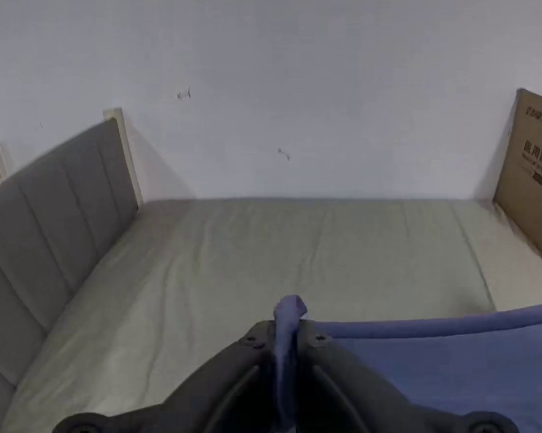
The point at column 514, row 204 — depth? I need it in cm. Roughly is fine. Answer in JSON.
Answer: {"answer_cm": 81}
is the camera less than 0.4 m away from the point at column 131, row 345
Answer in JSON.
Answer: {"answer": false}
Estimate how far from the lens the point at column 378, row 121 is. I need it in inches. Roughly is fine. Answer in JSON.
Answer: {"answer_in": 33}
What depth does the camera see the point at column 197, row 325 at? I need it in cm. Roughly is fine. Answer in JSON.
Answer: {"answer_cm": 56}
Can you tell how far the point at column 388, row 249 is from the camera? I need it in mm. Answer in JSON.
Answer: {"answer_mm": 736}
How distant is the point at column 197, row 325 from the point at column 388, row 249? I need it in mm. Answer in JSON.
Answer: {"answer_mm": 541}
